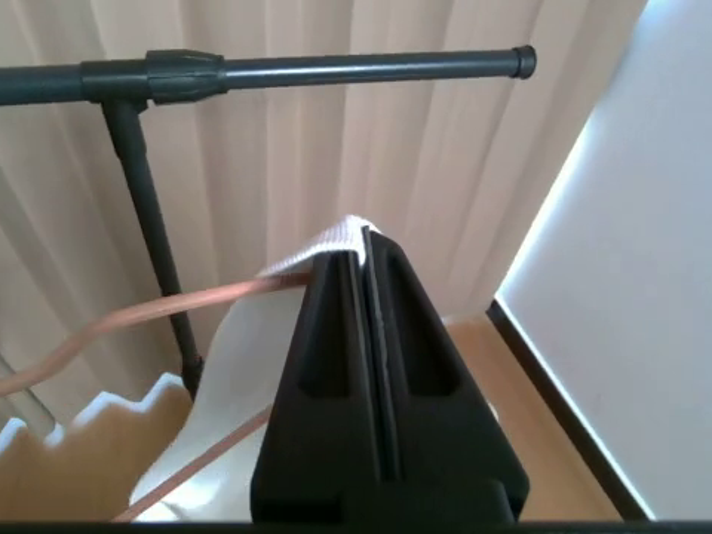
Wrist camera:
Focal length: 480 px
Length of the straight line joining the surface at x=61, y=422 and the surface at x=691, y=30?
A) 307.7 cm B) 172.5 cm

B

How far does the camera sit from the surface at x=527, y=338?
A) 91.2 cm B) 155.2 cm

B

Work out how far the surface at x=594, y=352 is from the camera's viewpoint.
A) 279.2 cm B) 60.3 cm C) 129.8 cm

C

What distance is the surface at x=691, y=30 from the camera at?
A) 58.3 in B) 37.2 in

B

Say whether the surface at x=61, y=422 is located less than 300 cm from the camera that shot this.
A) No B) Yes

B

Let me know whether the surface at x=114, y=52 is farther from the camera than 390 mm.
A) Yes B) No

A

